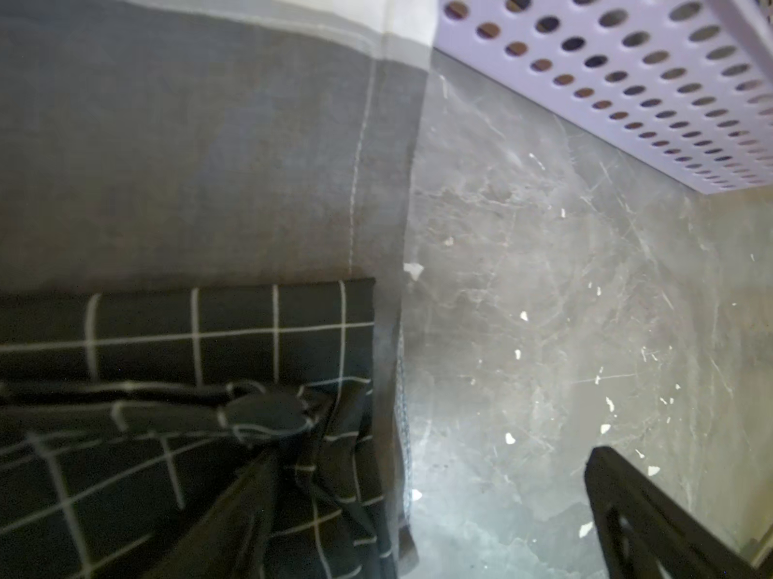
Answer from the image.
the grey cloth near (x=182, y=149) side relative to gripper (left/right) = left
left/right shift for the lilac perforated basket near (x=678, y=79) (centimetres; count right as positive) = +10.1
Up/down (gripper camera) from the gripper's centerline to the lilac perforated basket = up
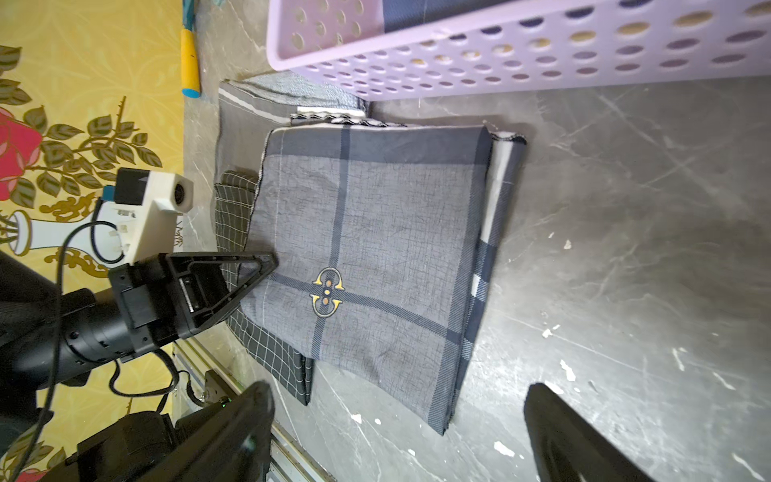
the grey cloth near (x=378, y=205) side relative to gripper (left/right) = left
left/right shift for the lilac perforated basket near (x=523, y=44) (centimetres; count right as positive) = +5.5
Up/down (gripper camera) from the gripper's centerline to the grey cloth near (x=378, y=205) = up
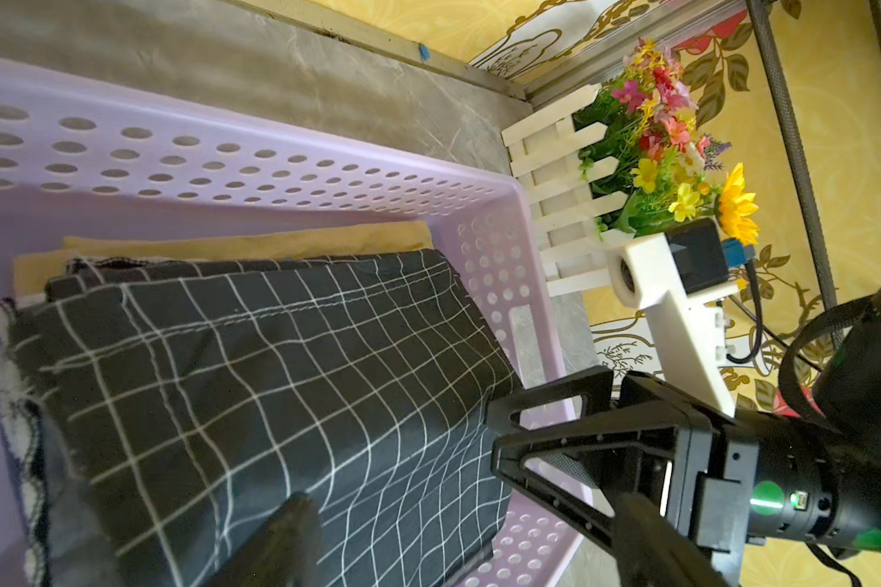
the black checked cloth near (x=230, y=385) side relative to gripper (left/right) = left
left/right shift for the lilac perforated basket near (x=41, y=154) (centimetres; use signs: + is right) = -13.7
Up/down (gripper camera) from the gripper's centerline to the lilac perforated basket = up
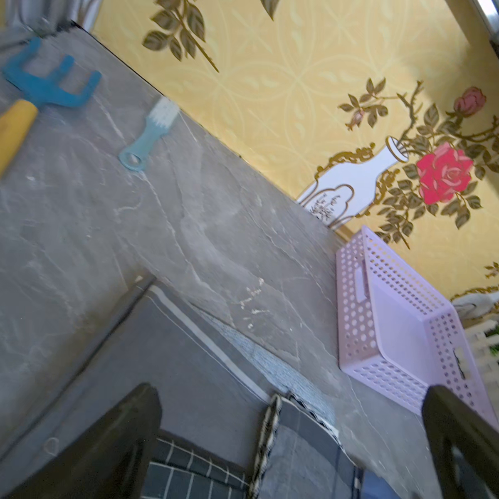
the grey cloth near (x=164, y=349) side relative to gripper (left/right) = left
